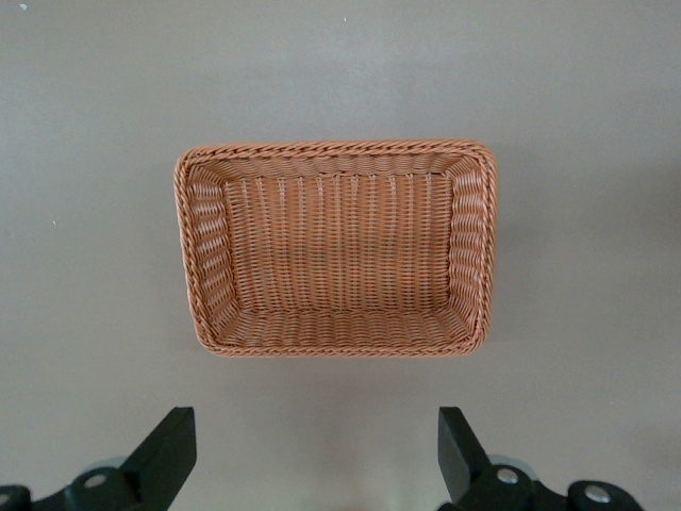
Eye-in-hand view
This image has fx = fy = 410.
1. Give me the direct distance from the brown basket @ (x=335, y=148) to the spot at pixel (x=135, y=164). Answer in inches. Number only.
10.1
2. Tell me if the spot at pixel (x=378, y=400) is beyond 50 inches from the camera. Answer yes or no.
no
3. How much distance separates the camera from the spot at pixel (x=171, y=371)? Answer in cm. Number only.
56.7
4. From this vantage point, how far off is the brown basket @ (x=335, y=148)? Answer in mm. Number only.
430
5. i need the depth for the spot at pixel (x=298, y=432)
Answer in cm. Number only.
58.4
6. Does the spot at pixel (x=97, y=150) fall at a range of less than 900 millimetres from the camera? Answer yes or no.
yes
